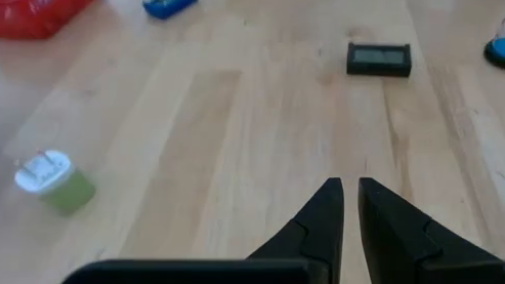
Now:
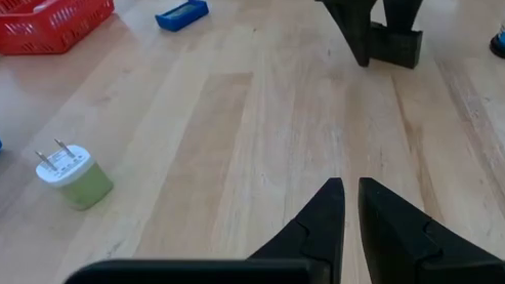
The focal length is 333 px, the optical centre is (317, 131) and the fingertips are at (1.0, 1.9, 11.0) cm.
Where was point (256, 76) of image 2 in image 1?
[245, 75]
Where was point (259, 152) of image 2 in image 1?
[244, 159]
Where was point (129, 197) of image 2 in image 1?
[112, 202]
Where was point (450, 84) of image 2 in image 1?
[439, 93]
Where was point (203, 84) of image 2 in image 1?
[190, 82]
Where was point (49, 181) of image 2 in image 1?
[29, 190]
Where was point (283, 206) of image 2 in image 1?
[265, 216]
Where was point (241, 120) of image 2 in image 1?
[227, 123]
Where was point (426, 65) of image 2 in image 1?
[417, 70]
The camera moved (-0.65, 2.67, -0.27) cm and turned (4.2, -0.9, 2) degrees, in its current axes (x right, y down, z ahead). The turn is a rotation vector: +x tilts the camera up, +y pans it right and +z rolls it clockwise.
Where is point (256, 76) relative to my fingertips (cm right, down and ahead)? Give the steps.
Same point in image 1: (245, 75)
Lens distortion: small
Without the rotation = (245, 75) rotated by (-4.2, 0.9, -2) degrees = (250, 102)
Shift in y = 102 - 76 = 26 px
Pixels from centre = 102 - 131 = -29 px
Depth = (focal length · move down - pixels from centre · move ahead) / shift = (333 · 2.67 - (-29) · (-0.27)) / 26 = (889.11 - 7.83) / 26 = 881.28 / 26 = 33.9 cm
Right of the camera = (x - centre x) · depth / focal length = (256 - 317) · 33.9 / 333 = -6.2 cm
Down from the camera = (y - centre y) · depth / focal length = (76 - 131) · 33.9 / 333 = -5.6 cm
Offset = (right, down, depth) - fingertips = (-6.2, -5.6, 33.9) - (1.0, 1.9, 11.0) = (-7.2, -7.5, 22.9) cm
Is that point where the fingertips would close? no
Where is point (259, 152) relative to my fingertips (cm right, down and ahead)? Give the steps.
Same point in image 1: (244, 159)
Lens distortion: small
Without the rotation = (244, 159) rotated by (-4.2, 0.9, -2) degrees = (250, 186)
Shift in y = 186 - 152 = 34 px
Pixels from centre = 186 - 131 = 55 px
Depth = (focal length · move down - pixels from centre · move ahead) / shift = (333 · 2.67 - 55 · (-0.27)) / 34 = (889.11 - (-14.85)) / 34 = 903.96 / 34 = 26.6 cm
Right of the camera = (x - centre x) · depth / focal length = (259 - 317) · 26.6 / 333 = -4.6 cm
Down from the camera = (y - centre y) · depth / focal length = (152 - 131) · 26.6 / 333 = 1.7 cm
Offset = (right, down, depth) - fingertips = (-4.6, 1.7, 26.6) - (1.0, 1.9, 11.0) = (-5.6, -0.2, 15.6) cm
Is that point where the fingertips would close? no
